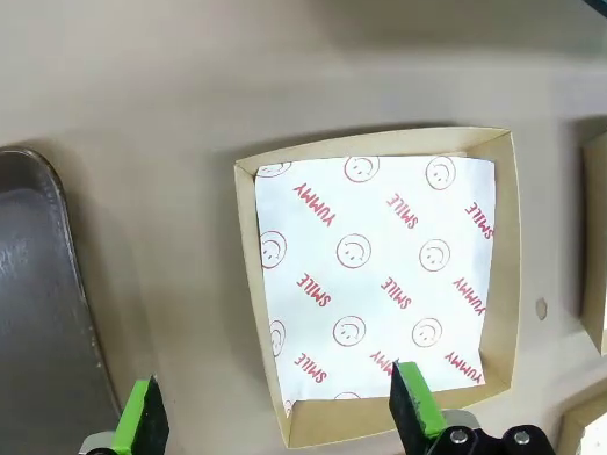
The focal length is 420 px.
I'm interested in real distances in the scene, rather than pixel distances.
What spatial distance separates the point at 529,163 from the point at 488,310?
0.089m

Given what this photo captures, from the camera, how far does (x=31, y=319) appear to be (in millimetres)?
190

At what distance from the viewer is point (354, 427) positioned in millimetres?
205

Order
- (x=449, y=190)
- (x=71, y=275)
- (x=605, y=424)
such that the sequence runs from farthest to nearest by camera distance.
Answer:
(x=605, y=424) → (x=449, y=190) → (x=71, y=275)

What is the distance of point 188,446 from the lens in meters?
0.216

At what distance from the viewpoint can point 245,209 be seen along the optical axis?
193mm

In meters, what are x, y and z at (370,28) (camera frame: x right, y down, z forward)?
(0.034, -0.101, 0.194)

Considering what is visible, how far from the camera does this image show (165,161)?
191 millimetres

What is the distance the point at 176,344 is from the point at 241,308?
4.0cm

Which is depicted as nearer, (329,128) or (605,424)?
(329,128)

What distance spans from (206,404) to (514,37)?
27.3cm

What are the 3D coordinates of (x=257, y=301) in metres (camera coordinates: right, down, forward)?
(-0.022, 0.035, 0.198)

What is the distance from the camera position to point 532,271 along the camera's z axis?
22.9 cm

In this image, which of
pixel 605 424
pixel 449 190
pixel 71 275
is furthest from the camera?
pixel 605 424

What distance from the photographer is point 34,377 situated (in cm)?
19.5

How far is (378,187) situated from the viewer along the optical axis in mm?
207

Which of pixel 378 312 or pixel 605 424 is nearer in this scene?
pixel 378 312

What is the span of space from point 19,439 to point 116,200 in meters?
0.173

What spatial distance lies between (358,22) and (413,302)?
0.149 meters

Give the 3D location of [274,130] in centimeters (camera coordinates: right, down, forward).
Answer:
(-1.4, -4.6, 19.6)

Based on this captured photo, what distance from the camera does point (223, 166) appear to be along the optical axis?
19.5 centimetres

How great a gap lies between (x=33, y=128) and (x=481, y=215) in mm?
242

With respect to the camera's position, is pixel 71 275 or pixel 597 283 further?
pixel 597 283
